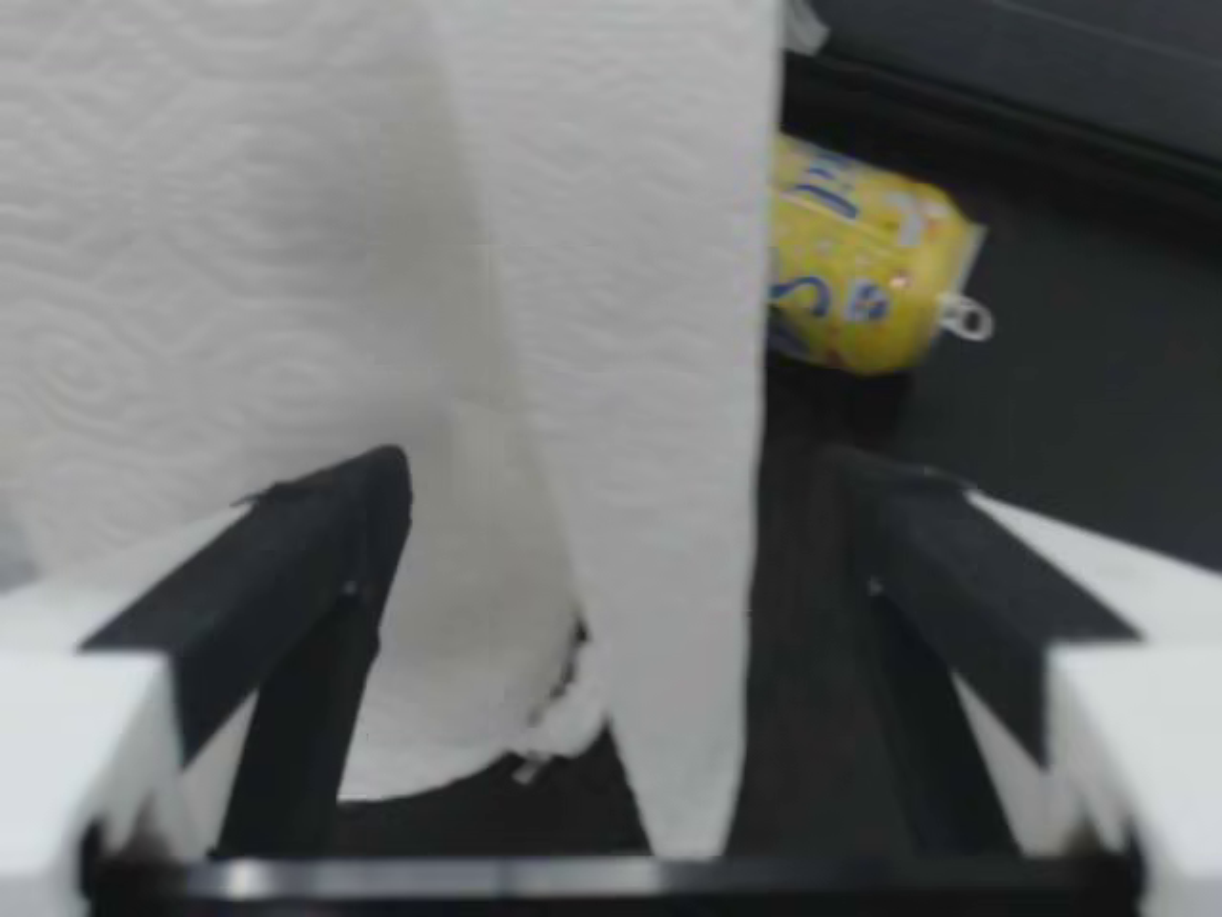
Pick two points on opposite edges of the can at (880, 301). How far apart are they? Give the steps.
Real size ≈ 6.4 cm
Opposite edges: (879, 373), (884, 171)
Size in pixels = sqrt((884 - 879)^2 + (373 - 171)^2) = 202 px
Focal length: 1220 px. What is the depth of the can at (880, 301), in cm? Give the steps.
Depth = focal length * real size / size in pixels = 1220 * 6.4 / 202 = 38.7 cm
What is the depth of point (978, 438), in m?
0.395
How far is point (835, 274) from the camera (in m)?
0.376
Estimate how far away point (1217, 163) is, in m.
0.518
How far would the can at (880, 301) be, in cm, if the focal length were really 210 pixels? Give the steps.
Depth = focal length * real size / size in pixels = 210 * 6.4 / 202 = 6.7 cm
